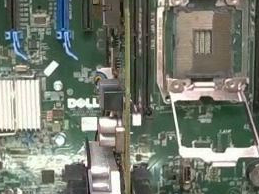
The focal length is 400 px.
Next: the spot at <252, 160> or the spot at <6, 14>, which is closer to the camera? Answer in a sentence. The closer one is the spot at <6, 14>.
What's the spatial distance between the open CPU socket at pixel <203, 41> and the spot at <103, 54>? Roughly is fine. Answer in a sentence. My estimate is 83 mm.
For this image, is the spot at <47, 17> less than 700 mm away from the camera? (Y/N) Y
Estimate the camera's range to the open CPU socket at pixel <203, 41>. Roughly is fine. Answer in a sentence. Its depth is about 332 mm.
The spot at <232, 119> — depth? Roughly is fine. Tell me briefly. 348 mm from the camera.
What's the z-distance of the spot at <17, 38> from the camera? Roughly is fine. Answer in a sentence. The depth is 303 mm.
